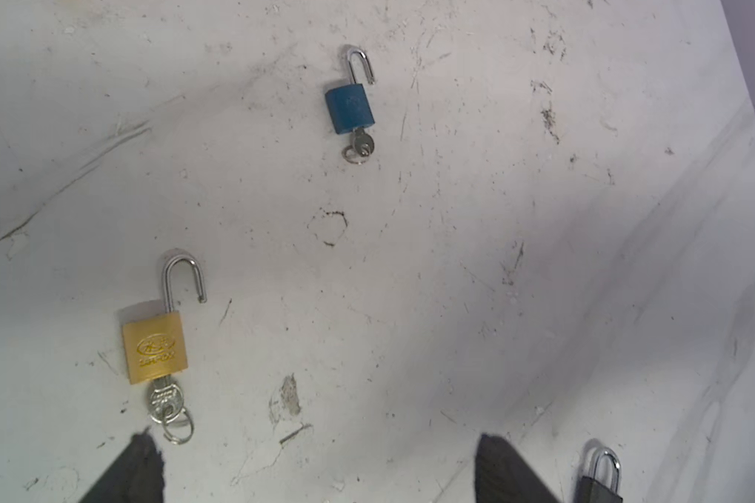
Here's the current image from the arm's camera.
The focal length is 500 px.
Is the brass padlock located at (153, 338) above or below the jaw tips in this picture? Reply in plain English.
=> The brass padlock located at (153, 338) appears above the jaw tips in the picture.
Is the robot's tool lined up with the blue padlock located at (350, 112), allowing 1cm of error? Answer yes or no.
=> No
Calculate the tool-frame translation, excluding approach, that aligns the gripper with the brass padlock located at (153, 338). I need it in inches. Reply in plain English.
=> To center the brass padlock located at (153, 338) on the tool axis, the gripper moves 2.9in to the left and 2.7in down.
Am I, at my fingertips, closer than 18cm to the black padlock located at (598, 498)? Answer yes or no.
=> No
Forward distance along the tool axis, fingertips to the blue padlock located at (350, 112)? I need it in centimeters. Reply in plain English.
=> The forward distance from the fingertips along the gripper's pointing direction to the blue padlock located at (350, 112) is 21.8cm.
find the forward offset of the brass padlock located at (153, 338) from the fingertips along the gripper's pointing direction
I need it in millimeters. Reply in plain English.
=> Measured along the approach axis, the fingertips are short of the brass padlock located at (153, 338) by 108mm.
